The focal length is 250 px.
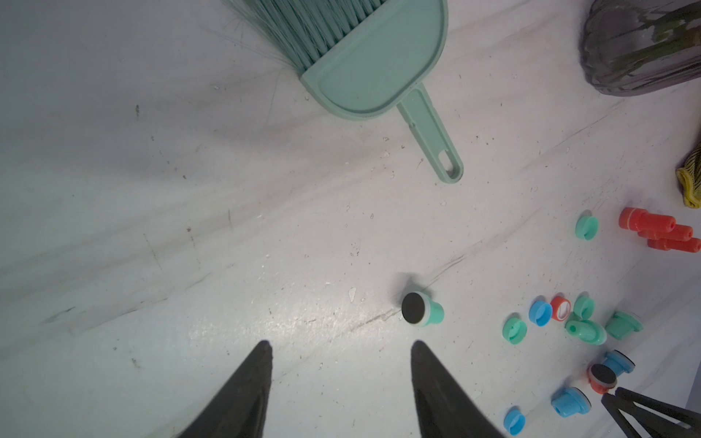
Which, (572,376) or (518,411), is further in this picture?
(572,376)

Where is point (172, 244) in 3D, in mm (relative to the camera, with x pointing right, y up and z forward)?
(-107, -17, 153)

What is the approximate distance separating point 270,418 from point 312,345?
6.4cm

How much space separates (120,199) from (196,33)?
0.10 m

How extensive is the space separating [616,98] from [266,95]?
1.198 ft

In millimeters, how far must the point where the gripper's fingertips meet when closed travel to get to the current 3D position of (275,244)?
98

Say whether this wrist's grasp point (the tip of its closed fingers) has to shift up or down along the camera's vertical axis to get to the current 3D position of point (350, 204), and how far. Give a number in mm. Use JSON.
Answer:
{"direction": "up", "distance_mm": 58}

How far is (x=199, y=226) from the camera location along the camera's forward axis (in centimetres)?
15.6

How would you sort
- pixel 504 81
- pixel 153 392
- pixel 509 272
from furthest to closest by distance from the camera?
pixel 509 272 → pixel 504 81 → pixel 153 392

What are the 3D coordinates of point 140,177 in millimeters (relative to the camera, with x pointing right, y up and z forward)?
(-119, 21, 142)

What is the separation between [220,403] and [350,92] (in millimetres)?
166

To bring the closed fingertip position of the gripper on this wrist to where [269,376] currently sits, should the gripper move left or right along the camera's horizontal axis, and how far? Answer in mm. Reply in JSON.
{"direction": "left", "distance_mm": 29}

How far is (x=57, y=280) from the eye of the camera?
138 mm

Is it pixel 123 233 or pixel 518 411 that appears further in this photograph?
pixel 518 411

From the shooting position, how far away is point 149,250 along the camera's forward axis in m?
0.15

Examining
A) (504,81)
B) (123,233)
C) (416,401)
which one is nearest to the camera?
(416,401)

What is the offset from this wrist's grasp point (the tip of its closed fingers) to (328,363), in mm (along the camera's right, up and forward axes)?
(-14, -64, 108)

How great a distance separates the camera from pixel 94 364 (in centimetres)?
15.0

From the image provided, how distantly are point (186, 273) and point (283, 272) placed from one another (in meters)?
0.06

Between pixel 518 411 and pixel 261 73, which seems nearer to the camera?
pixel 261 73

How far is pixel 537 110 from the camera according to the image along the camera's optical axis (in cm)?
23.2

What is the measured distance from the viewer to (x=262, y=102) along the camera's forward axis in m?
0.16

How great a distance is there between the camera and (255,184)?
16.3 cm

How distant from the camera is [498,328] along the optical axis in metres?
0.27

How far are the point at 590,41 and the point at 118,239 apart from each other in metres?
0.40

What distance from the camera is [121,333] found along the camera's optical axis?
0.499 ft

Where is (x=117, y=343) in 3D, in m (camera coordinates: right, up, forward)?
(-0.141, -0.074, 0.152)
